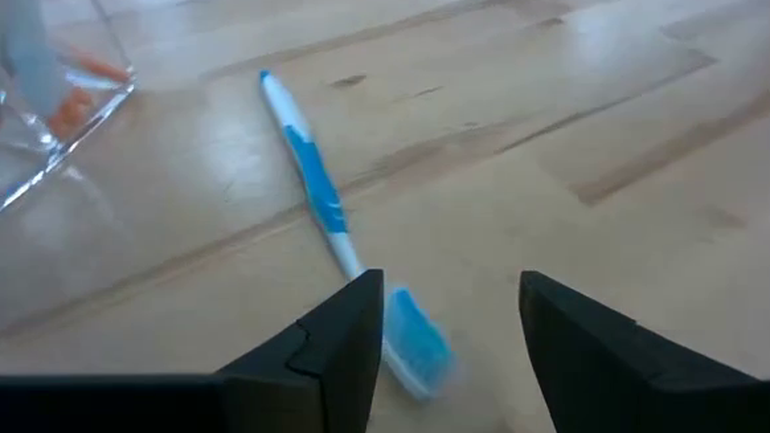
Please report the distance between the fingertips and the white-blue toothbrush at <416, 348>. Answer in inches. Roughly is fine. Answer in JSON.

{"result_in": 1}

